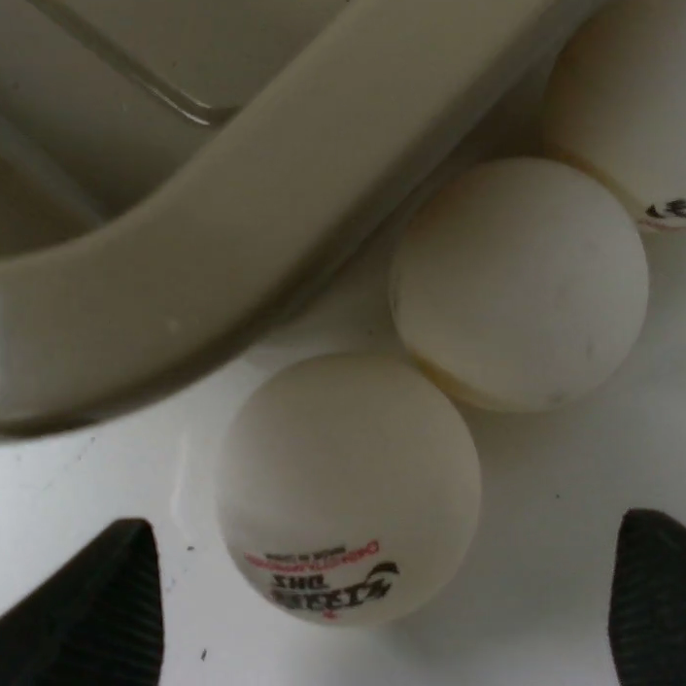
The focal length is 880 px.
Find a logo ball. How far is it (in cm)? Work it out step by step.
Location: (345, 472)
Edge pixels: (349, 353), (349, 626)
Apparent size = 626 - 353 = 273 px
Real size ≈ 3.8 cm
Depth = focal length · real size / apparent size = 880 · 3.8 / 273 = 12.2 cm
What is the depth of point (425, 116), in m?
0.072
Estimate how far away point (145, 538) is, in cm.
11.2
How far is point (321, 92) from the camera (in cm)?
7.4
